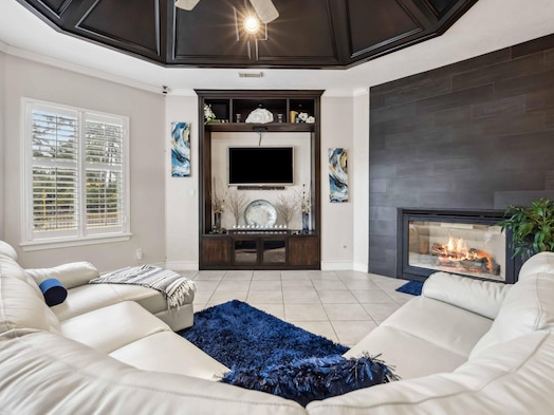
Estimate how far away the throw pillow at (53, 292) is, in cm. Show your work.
Opposite edges: (48, 278), (59, 304)
True span ~ 18.3 cm
Apparent span = sqrt((59 - 48)**2 + (304 - 278)**2) = 28 px
Focal length ~ 260 px
Depth = focal length * true span / apparent span = 260 * 18.3 / 28 = 169.9 cm
